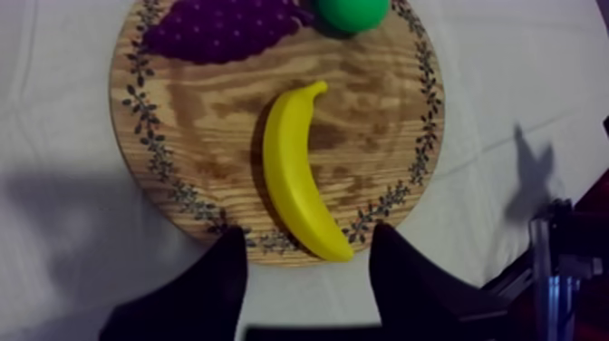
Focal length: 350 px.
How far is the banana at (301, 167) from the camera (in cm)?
29.1
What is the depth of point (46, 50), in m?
0.233
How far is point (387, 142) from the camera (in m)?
0.341
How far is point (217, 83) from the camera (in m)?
0.292
